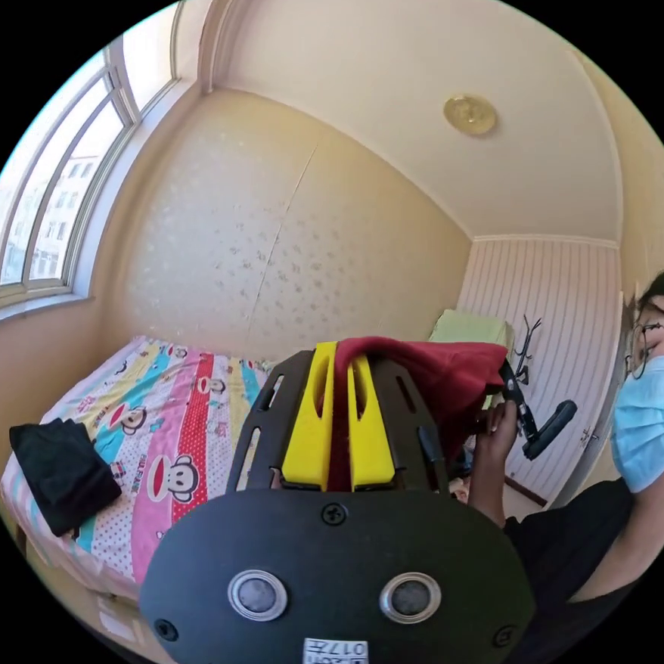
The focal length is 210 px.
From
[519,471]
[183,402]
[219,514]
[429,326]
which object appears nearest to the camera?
[219,514]

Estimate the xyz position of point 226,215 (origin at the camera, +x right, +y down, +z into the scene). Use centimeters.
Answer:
(-82.5, -90.9, 142.4)

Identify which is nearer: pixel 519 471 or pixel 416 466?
pixel 416 466

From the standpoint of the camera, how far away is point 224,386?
3.735 feet

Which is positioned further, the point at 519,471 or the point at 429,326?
the point at 429,326

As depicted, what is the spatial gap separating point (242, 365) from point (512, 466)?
2.857m

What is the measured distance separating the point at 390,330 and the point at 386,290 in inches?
17.00

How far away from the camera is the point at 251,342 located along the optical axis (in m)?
1.697

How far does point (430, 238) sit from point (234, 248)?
2148mm

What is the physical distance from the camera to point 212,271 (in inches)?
58.10

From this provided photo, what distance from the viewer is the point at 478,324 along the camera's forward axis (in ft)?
6.698

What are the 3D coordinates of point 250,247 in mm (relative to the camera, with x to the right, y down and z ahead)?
(-643, -668, 1556)

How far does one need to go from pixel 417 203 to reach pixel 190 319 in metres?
2.604

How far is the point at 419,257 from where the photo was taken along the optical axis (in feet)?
7.420

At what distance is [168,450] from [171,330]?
1196mm

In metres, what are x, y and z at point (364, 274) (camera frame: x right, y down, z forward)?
(0.313, -0.558, 2.016)

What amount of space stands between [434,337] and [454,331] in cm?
26.1

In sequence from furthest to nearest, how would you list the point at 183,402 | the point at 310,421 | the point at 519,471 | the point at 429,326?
1. the point at 429,326
2. the point at 519,471
3. the point at 183,402
4. the point at 310,421

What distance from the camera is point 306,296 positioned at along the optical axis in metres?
1.823

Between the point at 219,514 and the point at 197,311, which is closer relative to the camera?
the point at 219,514

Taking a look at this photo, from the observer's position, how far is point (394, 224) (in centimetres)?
204.5

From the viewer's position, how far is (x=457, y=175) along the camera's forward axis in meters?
1.711

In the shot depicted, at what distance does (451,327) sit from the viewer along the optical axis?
2321mm
